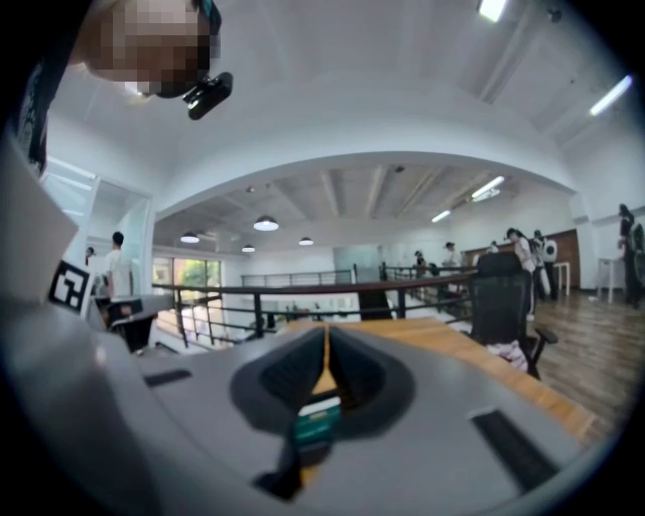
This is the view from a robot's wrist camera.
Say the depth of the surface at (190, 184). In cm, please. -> Somewhere near 155.2 cm.
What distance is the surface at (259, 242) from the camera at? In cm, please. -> That's 645.0 cm.
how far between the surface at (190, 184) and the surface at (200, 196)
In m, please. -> Around 0.295 m, point to point.
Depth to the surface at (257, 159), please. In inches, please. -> Close to 54.2 in.
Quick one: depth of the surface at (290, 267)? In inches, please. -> Estimated at 244.4 in.
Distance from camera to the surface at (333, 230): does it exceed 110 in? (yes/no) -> yes
